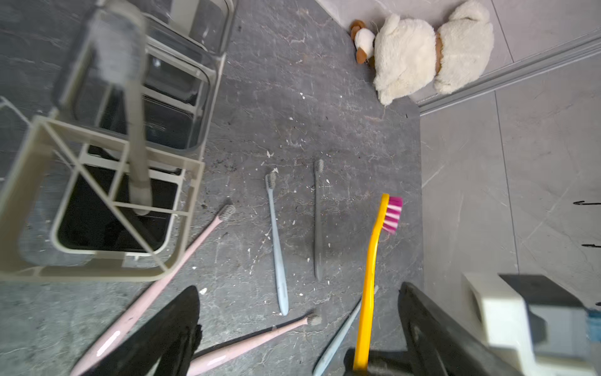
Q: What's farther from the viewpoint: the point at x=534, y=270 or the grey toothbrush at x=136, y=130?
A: The point at x=534, y=270
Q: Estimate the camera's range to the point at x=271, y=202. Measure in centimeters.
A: 30.0 cm
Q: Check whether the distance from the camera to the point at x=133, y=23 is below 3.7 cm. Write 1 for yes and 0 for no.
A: 0
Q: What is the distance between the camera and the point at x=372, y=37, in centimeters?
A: 47.5 cm
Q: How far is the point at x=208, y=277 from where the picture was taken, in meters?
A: 0.244 m
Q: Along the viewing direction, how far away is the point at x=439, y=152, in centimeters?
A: 65.4 cm
